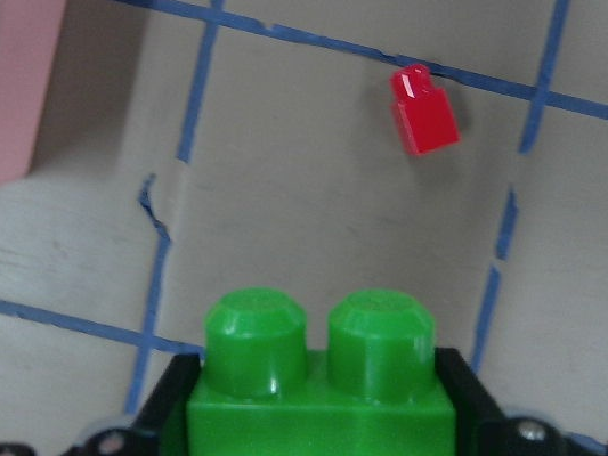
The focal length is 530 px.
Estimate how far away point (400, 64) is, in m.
0.371
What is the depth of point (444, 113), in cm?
35.7
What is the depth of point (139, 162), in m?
0.380
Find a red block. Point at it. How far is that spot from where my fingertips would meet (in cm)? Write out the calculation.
Where the fingertips would meet: pixel (311, 373), depth ≈ 16.0 cm
Red block: pixel (421, 107), depth ≈ 35.6 cm
Forward = object depth - fingertip depth = 35.6 - 16.0 = 19.6 cm
Right of the fingertips ≈ 8.8 cm
Down from the fingertips ≈ -10.8 cm
Straight-line distance = √(forward² + right² + down²) = √(19.6² + 8.8² + (-10.8)²) = 24.0 cm
